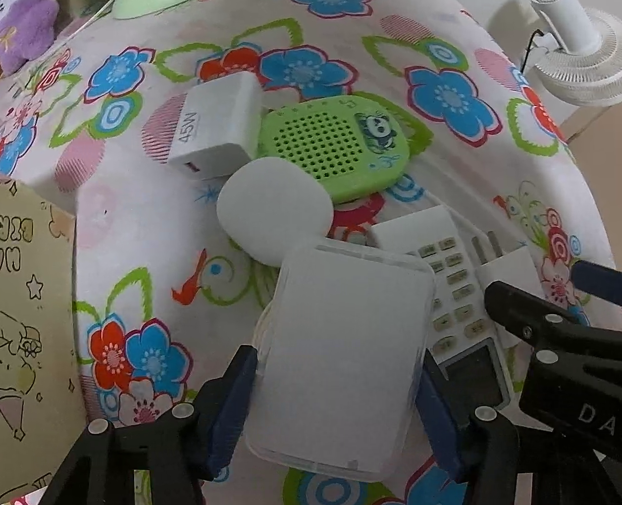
Q: What's the distance to the surface at (337, 234) from the camera position? Use a full sentence.
A: The camera sees the surface at (337, 234) at a depth of 160 millimeters.
Q: What's the camera's distance to the surface at (232, 196)? Use a full sentence.
A: The surface at (232, 196) sits 138 millimeters from the camera.
Q: Estimate how far from the lens the surface at (510, 174) is. Use a full sentence.
A: Along the camera's viewing axis, the surface at (510, 174) is 179 millimeters out.
Q: Report the depth value at the surface at (103, 211). Use a full sentence.
A: Along the camera's viewing axis, the surface at (103, 211) is 161 millimeters out.
Q: what is distance of the surface at (508, 248) to the camera
Use a full sentence.
A: In camera coordinates, the surface at (508, 248) has a depth of 161 millimeters.
